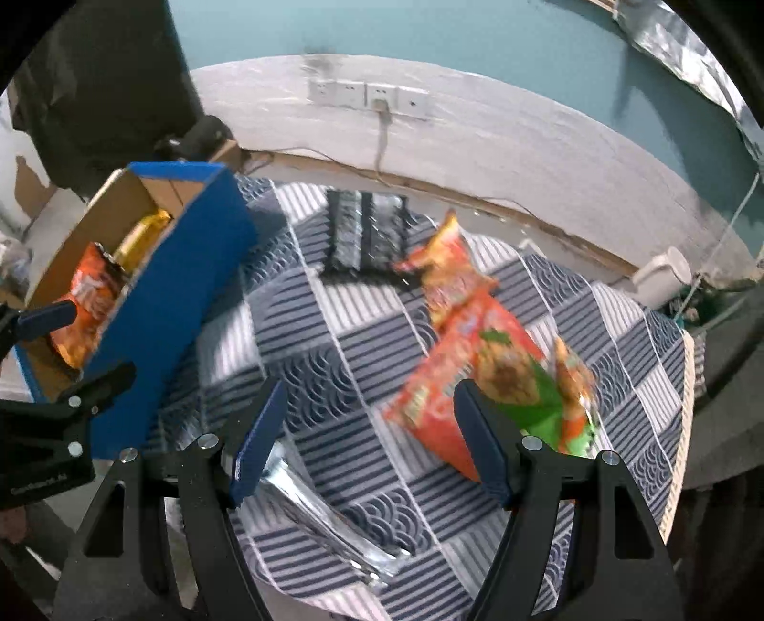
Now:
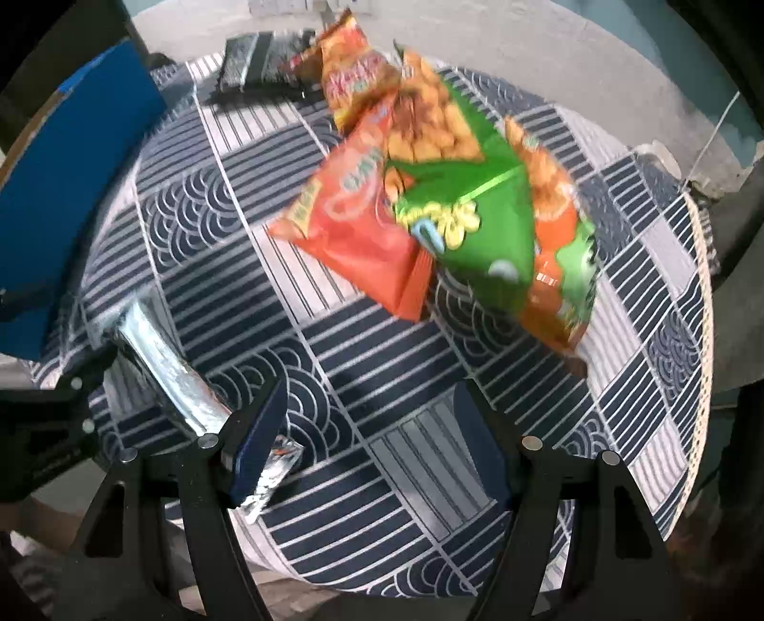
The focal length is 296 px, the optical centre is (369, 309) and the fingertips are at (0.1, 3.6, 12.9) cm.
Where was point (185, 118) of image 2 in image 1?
[294, 280]
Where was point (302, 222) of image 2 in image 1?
[415, 418]
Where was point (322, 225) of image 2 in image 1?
[428, 421]
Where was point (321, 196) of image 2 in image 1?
[428, 399]
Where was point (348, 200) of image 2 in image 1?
[447, 403]
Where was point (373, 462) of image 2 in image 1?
[443, 556]
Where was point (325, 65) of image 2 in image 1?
[434, 278]
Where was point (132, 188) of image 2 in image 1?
[251, 346]
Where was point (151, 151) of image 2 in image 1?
[265, 311]
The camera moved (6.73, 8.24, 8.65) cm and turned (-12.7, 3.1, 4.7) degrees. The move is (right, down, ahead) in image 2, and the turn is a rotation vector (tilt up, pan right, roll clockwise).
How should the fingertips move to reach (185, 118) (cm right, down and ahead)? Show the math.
Match in image 1: (294, 280)
Lens distortion: too large to triangulate
Depth ≈ 18.1 cm
Right of the camera ≈ -16.2 cm
Down from the camera ≈ -16.8 cm
Offset = (right, down, depth) − fingertips = (-16.2, -16.8, 18.1) − (0.1, 3.6, 12.9) = (-16.3, -20.4, 5.2) cm
Between the fingers? no
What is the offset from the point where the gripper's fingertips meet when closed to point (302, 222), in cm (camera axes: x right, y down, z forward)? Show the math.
Match in image 1: (415, 418)
Lens distortion: too large to triangulate
Depth ≈ 15.8 cm
Right of the camera ≈ -3.8 cm
Down from the camera ≈ -4.9 cm
Offset = (right, down, depth) − fingertips = (-3.8, -4.9, 15.8) − (0.1, 3.6, 12.9) = (-3.9, -8.5, 2.9) cm
Between the fingers? no
